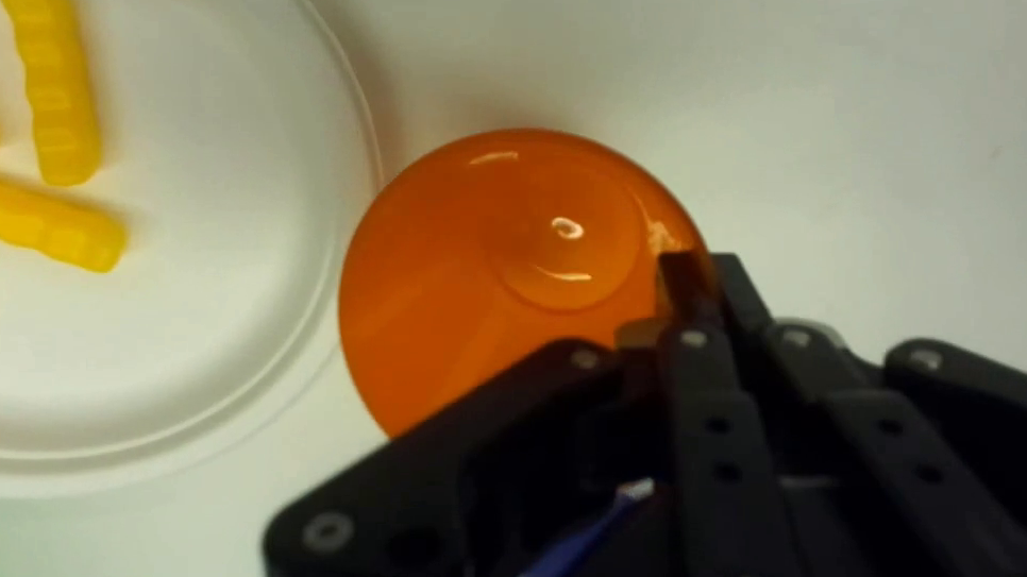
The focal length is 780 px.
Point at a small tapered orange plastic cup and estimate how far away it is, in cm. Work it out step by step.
Pixel: (493, 271)
Opposite edges: (339, 324), (665, 189)
Apparent size = sqrt((665 - 339)**2 + (324 - 189)**2) = 353 px
Real size ~ 7.9 cm
Distance = focal length * real size / apparent size = 780 * 7.9 / 353 = 17.5 cm
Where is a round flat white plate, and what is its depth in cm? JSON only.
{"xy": [216, 271], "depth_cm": 23.0}
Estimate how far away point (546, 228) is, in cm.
18.1
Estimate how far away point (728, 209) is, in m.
0.262
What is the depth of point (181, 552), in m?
0.262
